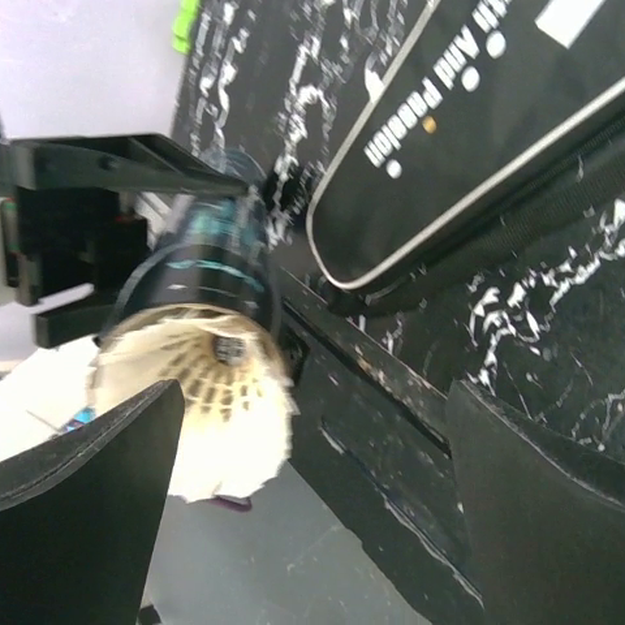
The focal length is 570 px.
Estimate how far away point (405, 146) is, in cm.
39.2
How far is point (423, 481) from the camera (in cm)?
41.2
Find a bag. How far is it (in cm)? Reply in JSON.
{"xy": [524, 81], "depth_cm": 32.6}
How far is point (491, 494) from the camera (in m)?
0.11
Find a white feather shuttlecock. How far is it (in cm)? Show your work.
Pixel: (206, 348)
Edge pixels: (131, 318), (275, 474)
Span in pixels = √((275 − 131)² + (474 − 318)²) = 212 px
True span ≈ 6.7 cm
Depth = focal length × true span ÷ span in pixels = 570 × 6.7 ÷ 212 = 18.0 cm
